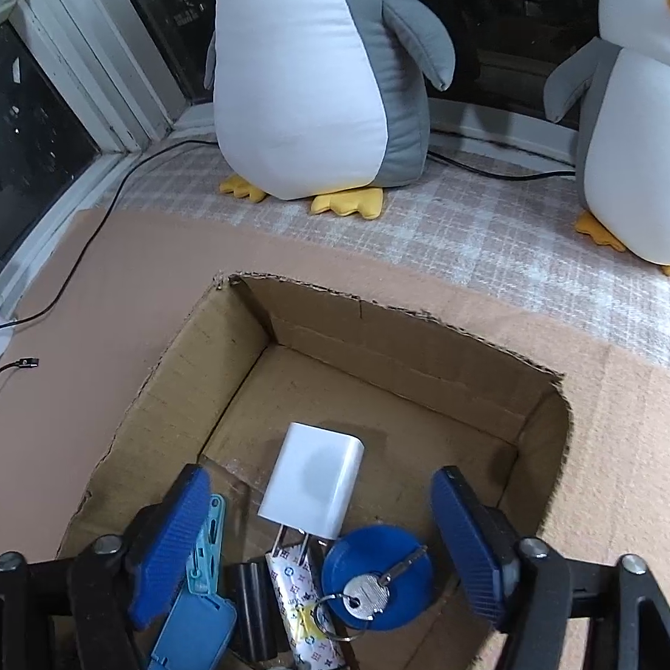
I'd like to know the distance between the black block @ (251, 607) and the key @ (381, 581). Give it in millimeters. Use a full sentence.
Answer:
A string stretched from the black block @ (251, 607) to the key @ (381, 581) would measure 65 mm.
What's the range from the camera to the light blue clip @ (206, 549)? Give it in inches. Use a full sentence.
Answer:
The camera is separated from the light blue clip @ (206, 549) by 6 in.
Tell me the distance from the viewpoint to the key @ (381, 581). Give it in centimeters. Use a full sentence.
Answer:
The distance from the camera to the key @ (381, 581) is 14 cm.
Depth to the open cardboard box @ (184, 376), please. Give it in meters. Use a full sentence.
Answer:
Seen from the camera, the open cardboard box @ (184, 376) lies at a depth of 0.18 m.
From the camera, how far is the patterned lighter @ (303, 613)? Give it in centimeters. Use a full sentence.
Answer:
Looking through the camera, the patterned lighter @ (303, 613) is about 15 cm away.
